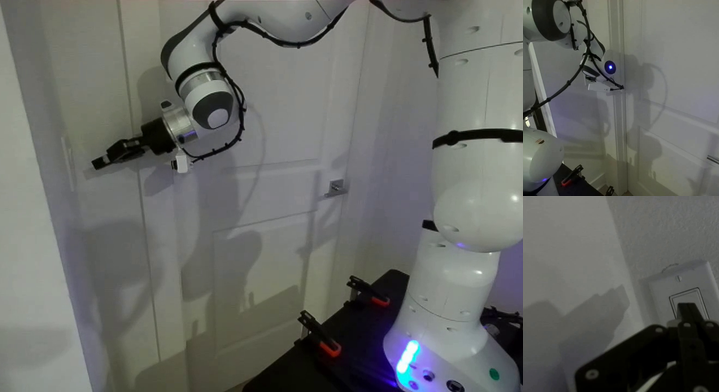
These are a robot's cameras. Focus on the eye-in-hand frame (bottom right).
What distance separates the white light switch at x=688, y=297 from the camera (cm)?
20.6 centimeters
Check: the spot at x=636, y=305 nearer than 16 centimeters to camera?
no
What's the length of the vector from the spot at x=683, y=352 to the white light switch at x=688, y=297 (cm)?
12.6 centimeters
Camera-to-spot at x=621, y=252 range (cm)?
23.3 centimeters
Please tell me the depth of the spot at x=700, y=221 as seen from the camera. [cm]
20.3 centimeters
Depth reading at the spot at x=685, y=303 (cm)?
15.9 centimeters
How much distance lies between the spot at x=703, y=292 and the spot at x=636, y=305, point to point (cm)?
7.6 centimeters
